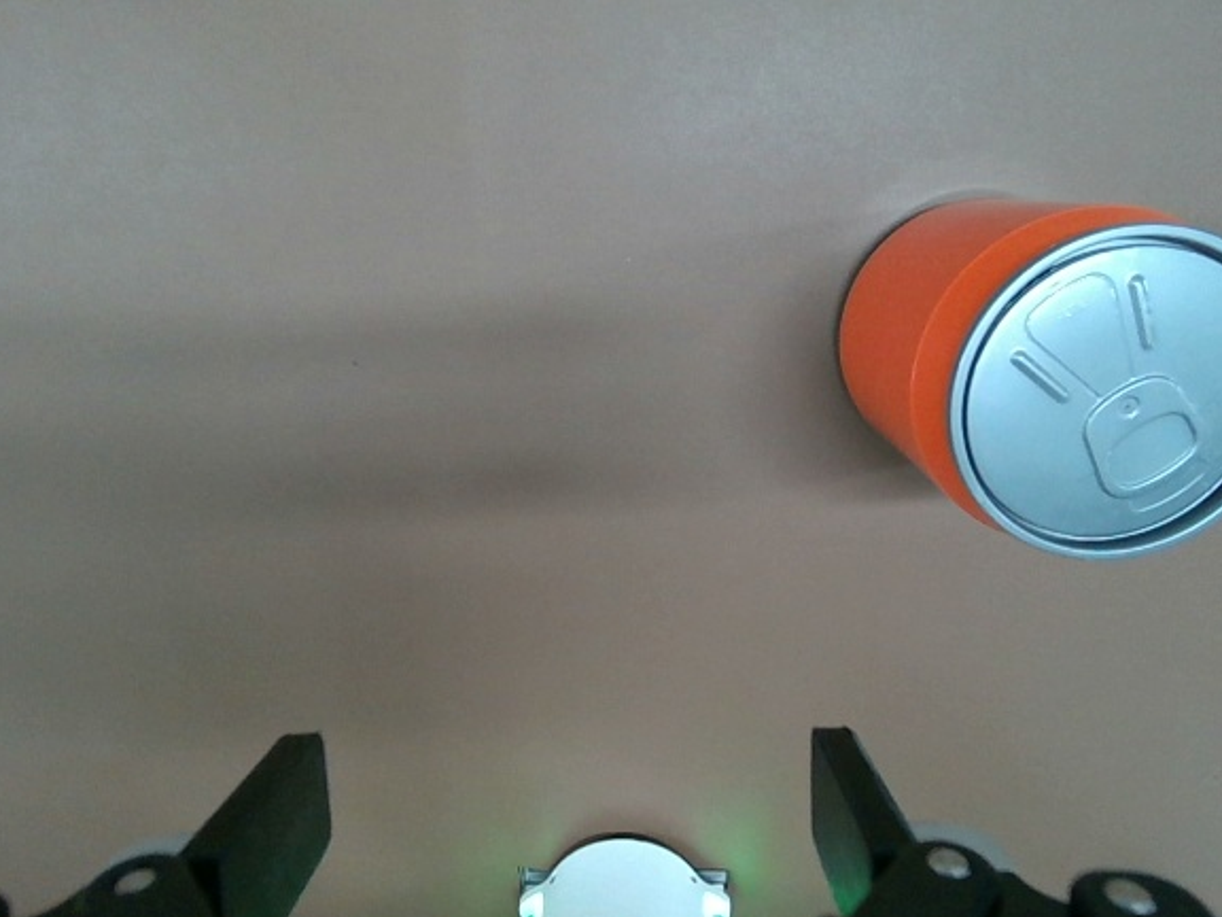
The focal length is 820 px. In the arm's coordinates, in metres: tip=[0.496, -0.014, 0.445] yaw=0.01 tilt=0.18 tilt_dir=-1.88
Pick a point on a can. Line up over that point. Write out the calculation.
Can: at (1066, 408)
Going straight down, the gripper lands at: (636, 351)
Gap right in the image ≈ 0.211 m
Gap up in the image ≈ 0.007 m (measured in the arm's xy plane; from this camera angle, the point appears below the landing spot)
Image right, in the arm's axes = (cos(yaw), sin(yaw)) = (cos(0.01), sin(0.01)) = (1.000, 0.010)
Image up, in the arm's axes = (-sin(yaw), cos(yaw)) = (-0.010, 1.000)
Move = gap right × image right + gap up × image up = 0.211 × (1.000, 0.010) + 0.007 × (-0.010, 1.000) = (0.211, 0.009) m
Goal = tip + move = (0.496, -0.014) + (0.211, 0.009) = (0.707, -0.005) m
Distance to move = √(0.211² + 0.009²) = 0.211 m
Lined up before moving (within 0.02 m)? 0.211 ≥ 0.02, so no
